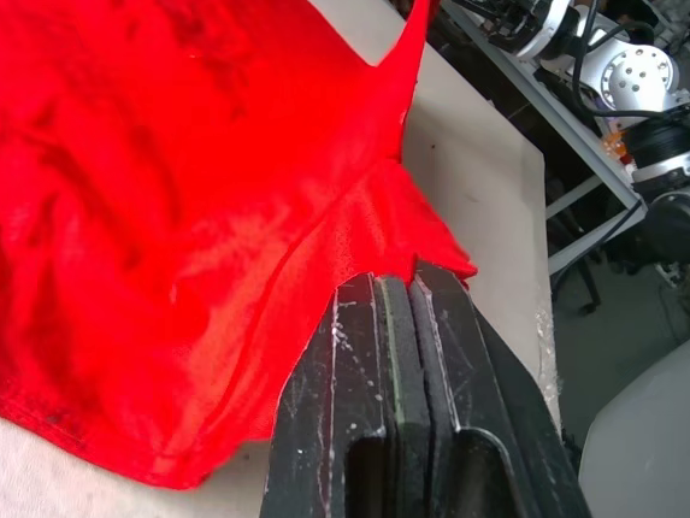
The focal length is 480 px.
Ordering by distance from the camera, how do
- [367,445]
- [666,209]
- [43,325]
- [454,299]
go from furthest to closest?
[666,209] → [43,325] → [454,299] → [367,445]

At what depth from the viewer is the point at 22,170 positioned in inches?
7.96

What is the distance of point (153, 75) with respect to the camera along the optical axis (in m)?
0.268

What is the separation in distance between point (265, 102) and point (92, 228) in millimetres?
147

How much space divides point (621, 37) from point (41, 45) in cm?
41.5

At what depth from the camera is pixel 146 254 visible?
0.203m

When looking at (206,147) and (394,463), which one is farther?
(206,147)

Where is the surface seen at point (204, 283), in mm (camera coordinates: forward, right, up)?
(198, -59, -10)

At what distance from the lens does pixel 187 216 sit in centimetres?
22.1

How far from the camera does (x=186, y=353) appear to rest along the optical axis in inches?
7.18

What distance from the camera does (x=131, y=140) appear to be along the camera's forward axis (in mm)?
233

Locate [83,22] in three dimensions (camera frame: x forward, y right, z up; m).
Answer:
(0.270, -0.151, 0.137)

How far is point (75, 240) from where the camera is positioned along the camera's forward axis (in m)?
0.196

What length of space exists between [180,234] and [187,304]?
0.037 metres

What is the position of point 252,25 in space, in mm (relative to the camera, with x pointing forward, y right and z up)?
(355, -70, 176)

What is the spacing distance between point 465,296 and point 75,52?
26.8 centimetres

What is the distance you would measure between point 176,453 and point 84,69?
8.02 inches

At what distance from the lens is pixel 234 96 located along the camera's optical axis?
0.966ft

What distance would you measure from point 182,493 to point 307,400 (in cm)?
13.5

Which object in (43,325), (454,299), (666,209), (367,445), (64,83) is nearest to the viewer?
(367,445)

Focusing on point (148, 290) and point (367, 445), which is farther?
point (148, 290)

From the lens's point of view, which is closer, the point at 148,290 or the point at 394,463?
the point at 394,463

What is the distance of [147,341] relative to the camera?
18.3cm
